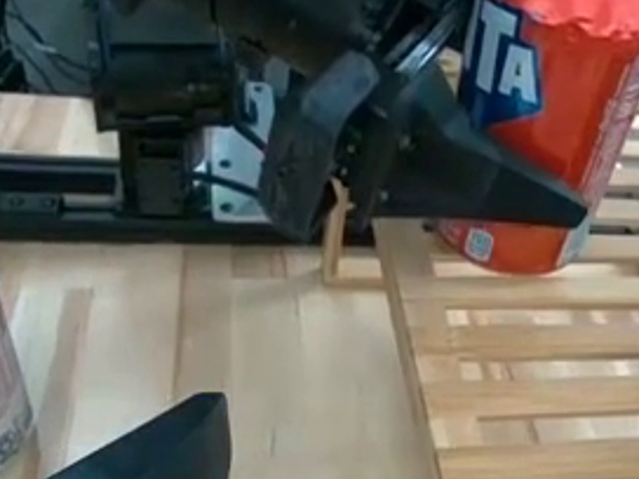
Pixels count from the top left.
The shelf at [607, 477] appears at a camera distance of 23 centimetres.
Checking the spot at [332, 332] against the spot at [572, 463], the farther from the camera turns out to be the spot at [332, 332].
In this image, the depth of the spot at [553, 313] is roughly 30 centimetres.
